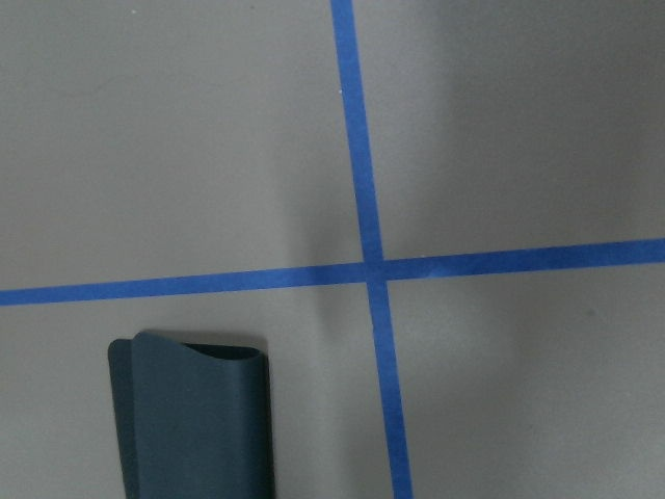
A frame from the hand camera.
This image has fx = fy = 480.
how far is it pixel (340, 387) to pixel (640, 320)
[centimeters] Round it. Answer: Approximately 14 centimeters.
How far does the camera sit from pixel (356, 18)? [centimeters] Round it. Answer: Estimated at 22 centimeters.
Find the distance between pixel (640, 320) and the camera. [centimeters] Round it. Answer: I'd estimate 20 centimeters.
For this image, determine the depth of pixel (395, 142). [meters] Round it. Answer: Approximately 0.22 meters.
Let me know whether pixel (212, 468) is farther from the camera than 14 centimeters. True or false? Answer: true
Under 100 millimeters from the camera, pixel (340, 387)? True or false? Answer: false
